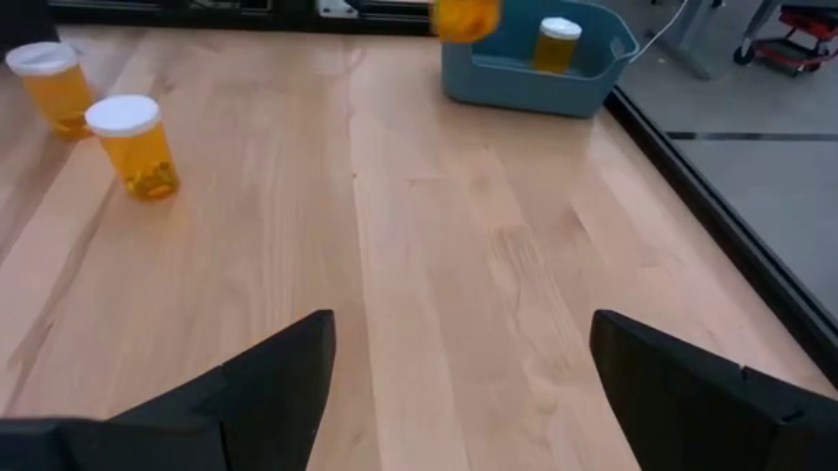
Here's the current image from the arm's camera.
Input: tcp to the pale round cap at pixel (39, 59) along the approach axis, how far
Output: around 11 in
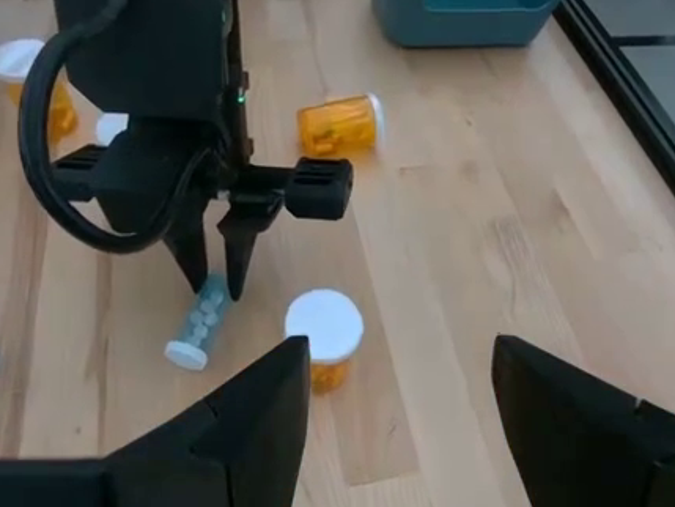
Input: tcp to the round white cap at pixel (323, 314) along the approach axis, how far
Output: around 7 in
